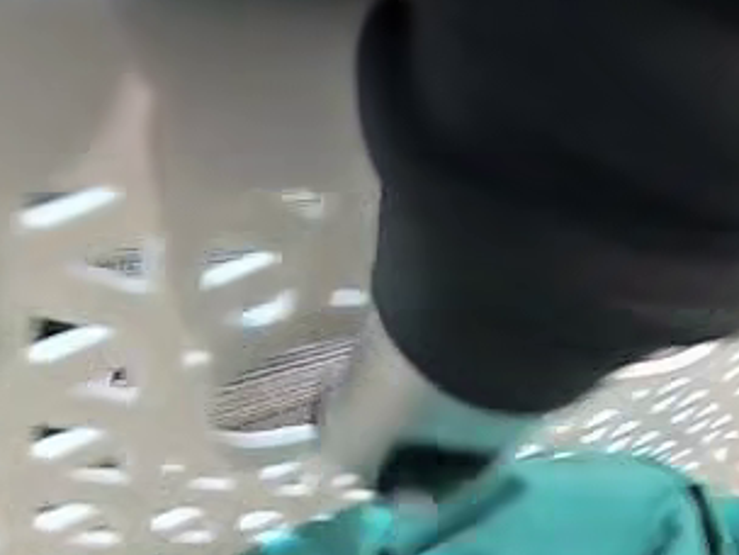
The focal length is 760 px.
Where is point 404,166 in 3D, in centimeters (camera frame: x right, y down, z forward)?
(0.3, -0.9, 6.2)

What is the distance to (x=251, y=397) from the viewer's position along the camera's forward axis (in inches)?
3.75

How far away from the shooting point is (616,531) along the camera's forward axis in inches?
5.95

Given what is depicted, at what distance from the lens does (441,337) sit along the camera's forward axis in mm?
72

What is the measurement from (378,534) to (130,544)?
0.144ft

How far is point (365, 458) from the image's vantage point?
0.097 metres

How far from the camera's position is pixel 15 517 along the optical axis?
0.102 m

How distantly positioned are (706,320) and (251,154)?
1.67 inches

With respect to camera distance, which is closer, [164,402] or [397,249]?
[397,249]

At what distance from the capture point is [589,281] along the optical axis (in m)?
0.061

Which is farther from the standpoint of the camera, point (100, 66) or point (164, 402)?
point (164, 402)

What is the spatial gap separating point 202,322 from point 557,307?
3.9 cm

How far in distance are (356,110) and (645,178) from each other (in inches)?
1.04

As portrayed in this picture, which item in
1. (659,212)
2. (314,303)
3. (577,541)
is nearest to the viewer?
(659,212)

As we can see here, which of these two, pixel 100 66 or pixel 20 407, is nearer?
pixel 100 66

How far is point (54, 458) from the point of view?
0.312ft

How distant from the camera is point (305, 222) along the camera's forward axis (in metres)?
0.076

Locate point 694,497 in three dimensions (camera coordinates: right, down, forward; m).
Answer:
(0.073, 0.049, 0.164)

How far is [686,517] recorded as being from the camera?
15.9cm

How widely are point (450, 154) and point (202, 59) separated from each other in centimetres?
2.2

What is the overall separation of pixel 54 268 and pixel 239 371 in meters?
0.025

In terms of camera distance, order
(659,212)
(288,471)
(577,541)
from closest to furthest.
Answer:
1. (659,212)
2. (288,471)
3. (577,541)

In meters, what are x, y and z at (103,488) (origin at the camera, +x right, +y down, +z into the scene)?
(-0.035, 0.028, 0.102)
